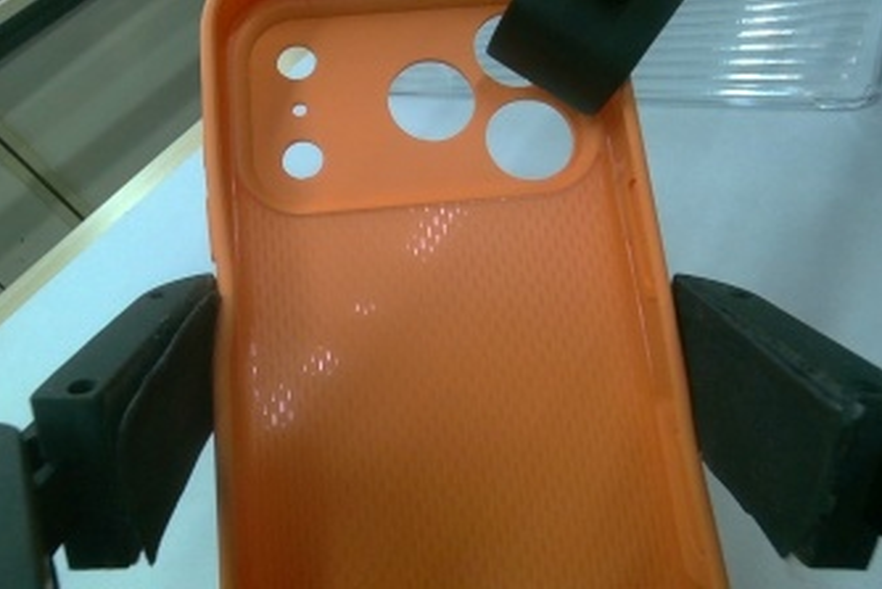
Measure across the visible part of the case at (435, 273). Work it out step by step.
Actual span ≈ 6.8 cm
Edges: (220, 282), (664, 265)
Apparent span = √((664 - 220)² + (282 - 265)²) = 444 px
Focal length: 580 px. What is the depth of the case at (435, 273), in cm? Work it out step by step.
Distance = focal length · actual span / apparent span = 580 · 6.8 / 444 = 8.9 cm
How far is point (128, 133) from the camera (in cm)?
143.1
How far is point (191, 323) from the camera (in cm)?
8.0
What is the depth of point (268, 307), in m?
0.092
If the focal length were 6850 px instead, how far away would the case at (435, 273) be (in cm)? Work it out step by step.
Distance = focal length · actual span / apparent span = 6850 · 6.8 / 444 = 104.9 cm
